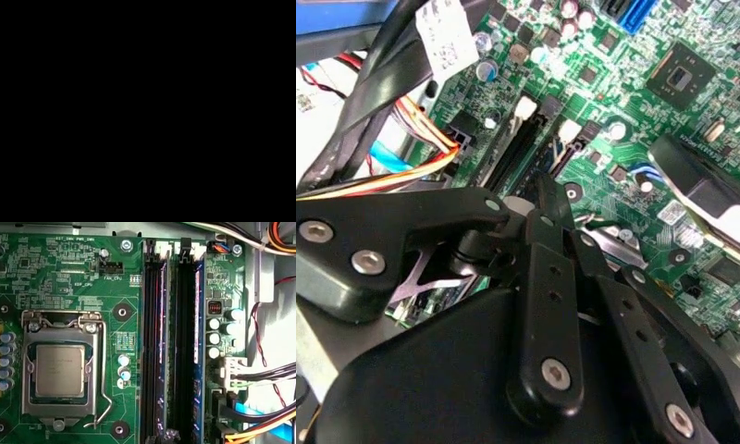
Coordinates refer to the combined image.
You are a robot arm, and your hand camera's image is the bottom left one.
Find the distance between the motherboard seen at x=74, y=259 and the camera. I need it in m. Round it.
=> Roughly 0.19 m.
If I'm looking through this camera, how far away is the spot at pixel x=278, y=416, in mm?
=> Roughly 149 mm.
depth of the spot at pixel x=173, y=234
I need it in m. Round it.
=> Roughly 0.20 m.
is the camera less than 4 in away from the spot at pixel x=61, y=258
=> Nope.
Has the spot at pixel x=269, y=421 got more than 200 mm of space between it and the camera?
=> Nope.
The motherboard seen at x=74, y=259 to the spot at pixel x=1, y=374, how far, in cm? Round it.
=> Roughly 8 cm.
